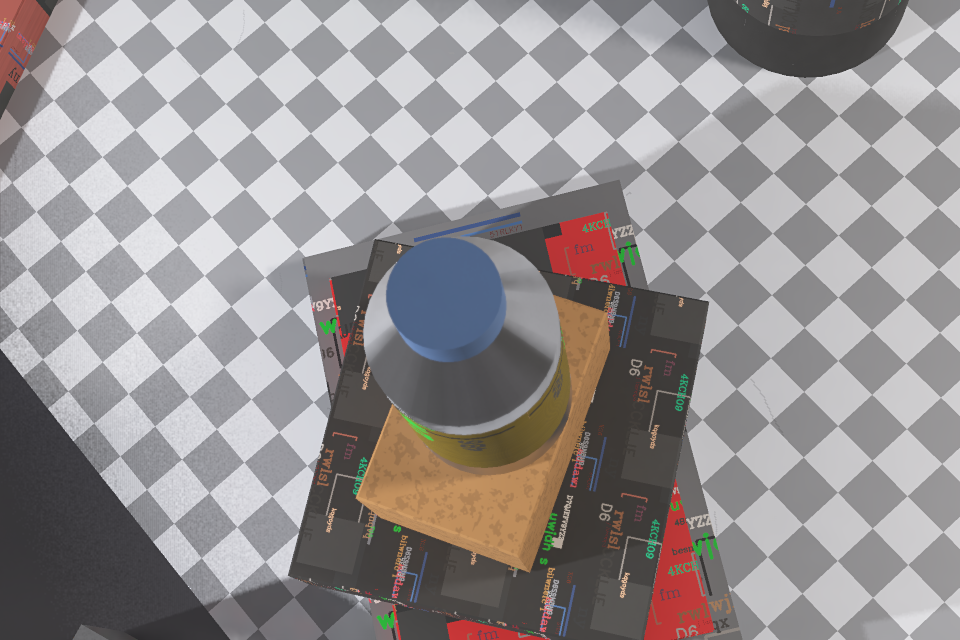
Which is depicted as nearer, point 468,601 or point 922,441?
point 468,601

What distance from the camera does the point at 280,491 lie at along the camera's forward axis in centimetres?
60.1

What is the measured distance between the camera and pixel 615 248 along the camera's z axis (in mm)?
580

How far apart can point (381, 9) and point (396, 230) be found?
10.8 centimetres

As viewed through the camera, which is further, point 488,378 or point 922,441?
point 922,441

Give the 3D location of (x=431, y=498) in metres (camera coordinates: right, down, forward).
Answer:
(-0.016, 0.059, 0.471)

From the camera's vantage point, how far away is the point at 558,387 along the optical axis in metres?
0.42

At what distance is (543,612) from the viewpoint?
50.7 centimetres

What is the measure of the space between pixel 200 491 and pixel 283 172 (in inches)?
5.75

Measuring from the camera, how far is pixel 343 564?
519 millimetres

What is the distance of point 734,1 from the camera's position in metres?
0.59

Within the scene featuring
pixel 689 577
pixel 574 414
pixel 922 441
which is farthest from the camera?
pixel 922 441

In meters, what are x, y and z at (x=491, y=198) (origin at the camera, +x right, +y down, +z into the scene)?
(0.005, -0.053, 0.626)

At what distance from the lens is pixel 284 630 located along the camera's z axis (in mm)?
585

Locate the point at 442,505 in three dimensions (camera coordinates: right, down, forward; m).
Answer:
(-0.012, 0.061, 0.470)

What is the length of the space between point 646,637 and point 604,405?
91 mm

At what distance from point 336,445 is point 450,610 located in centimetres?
7.4

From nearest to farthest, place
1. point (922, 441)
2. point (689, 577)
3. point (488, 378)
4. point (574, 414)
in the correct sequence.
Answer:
point (488, 378)
point (574, 414)
point (689, 577)
point (922, 441)

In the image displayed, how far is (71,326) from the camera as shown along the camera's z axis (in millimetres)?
631

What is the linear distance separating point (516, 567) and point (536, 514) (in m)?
0.04

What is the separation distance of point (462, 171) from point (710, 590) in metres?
0.21

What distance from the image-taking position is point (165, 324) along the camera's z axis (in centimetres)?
62.6
